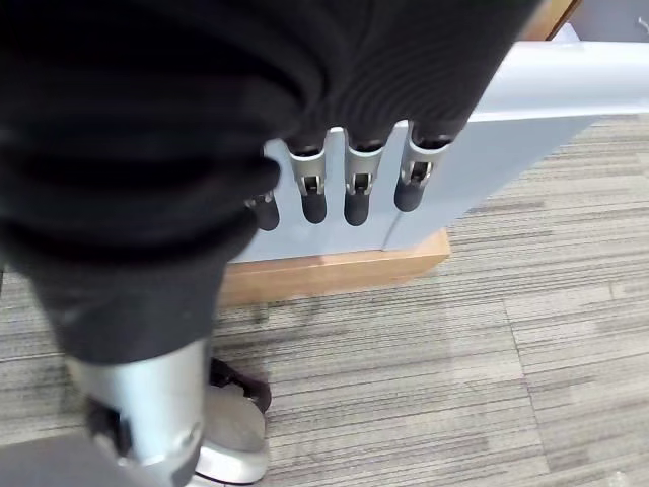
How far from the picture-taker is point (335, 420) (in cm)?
52.0

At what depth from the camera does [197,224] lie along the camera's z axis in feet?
0.228

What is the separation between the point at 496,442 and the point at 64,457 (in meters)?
0.635

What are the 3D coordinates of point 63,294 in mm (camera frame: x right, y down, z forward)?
(-53, 8, 69)

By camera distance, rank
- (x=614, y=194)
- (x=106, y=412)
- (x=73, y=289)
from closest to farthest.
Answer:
1. (x=73, y=289)
2. (x=106, y=412)
3. (x=614, y=194)

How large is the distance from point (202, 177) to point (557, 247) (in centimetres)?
77.8

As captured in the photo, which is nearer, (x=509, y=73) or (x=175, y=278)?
(x=175, y=278)

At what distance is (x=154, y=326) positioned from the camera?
0.097 m

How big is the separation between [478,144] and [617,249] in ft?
2.347

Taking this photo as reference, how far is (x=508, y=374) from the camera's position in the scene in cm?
57.1

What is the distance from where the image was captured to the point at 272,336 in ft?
1.760

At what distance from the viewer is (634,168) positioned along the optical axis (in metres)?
0.705

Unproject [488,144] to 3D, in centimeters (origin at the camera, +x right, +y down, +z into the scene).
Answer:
(10.6, -6.8, 18.8)

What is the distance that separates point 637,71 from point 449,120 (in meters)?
0.108

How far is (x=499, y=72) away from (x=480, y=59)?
76 mm

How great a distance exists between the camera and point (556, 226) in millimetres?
650

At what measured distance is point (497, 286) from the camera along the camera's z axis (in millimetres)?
607

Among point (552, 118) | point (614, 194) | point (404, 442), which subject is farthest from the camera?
point (614, 194)

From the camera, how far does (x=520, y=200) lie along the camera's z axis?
655mm

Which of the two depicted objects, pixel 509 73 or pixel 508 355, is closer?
pixel 509 73

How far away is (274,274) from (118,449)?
11.59 inches

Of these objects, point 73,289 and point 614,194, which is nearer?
point 73,289

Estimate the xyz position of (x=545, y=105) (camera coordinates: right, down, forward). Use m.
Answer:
(0.109, -0.071, 0.146)
